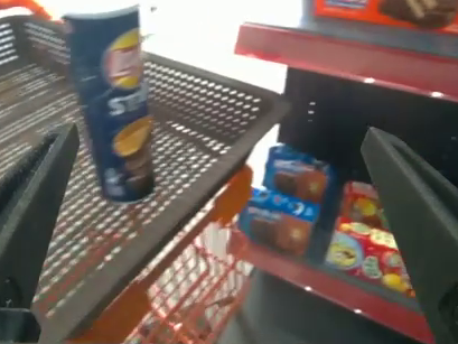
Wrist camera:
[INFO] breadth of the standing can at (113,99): 5 cm
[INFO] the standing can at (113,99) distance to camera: 30 cm
